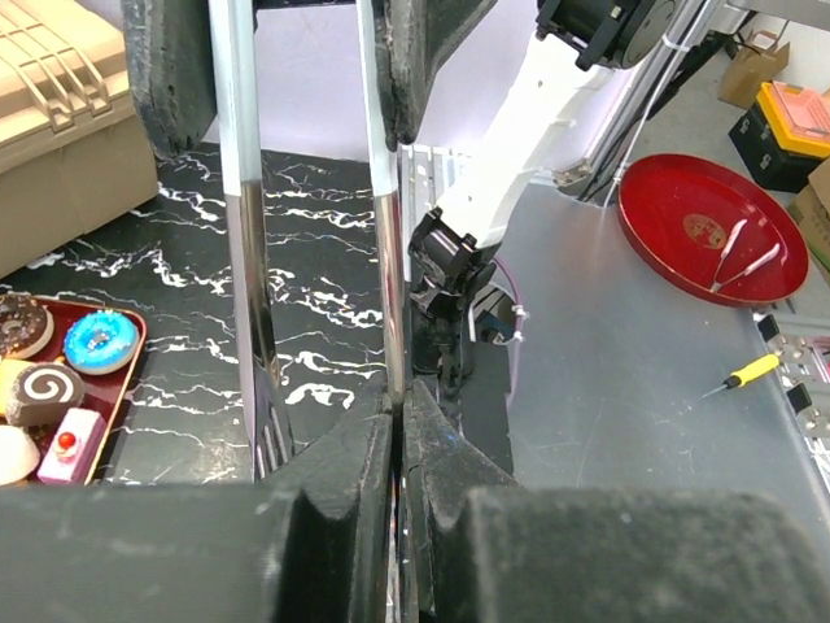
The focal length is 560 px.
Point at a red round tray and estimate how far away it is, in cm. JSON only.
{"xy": [685, 197], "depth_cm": 89.4}
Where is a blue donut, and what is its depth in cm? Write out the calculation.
Position in the image: (101, 338)
Endpoints: (75, 368), (126, 317)
Apparent size = √((126 − 75)² + (368 − 317)²) = 72 px
Physical size ≈ 6.8 cm
Distance from the camera = focal length × physical size ÷ apparent size = 560 × 6.8 ÷ 72 = 52.9 cm
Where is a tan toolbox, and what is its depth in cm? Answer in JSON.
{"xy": [9, 156], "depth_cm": 49.1}
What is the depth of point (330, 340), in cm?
63.8
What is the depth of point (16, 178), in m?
0.530
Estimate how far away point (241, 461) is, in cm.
54.4
